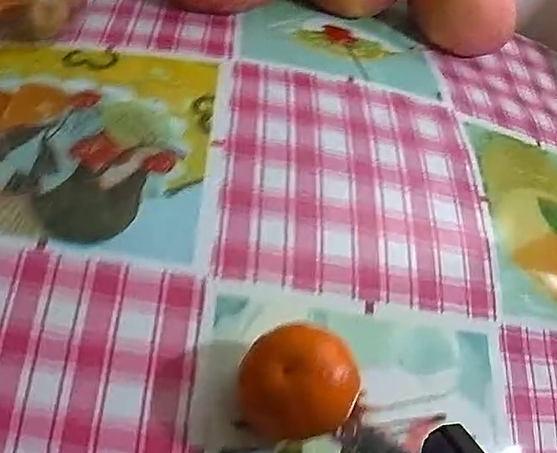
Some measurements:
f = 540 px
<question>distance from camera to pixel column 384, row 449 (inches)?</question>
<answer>Roughly 6.8 inches.</answer>
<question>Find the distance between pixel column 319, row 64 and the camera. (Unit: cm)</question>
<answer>It's 27.8 centimetres away.</answer>
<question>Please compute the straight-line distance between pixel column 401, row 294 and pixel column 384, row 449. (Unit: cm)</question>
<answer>Straight line: 6.3 centimetres.</answer>
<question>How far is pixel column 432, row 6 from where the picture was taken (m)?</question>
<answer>The camera is 0.303 metres from pixel column 432, row 6.</answer>
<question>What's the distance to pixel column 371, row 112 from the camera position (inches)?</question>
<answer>The depth is 10.3 inches.</answer>
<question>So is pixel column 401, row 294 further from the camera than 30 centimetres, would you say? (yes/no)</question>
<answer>No.</answer>
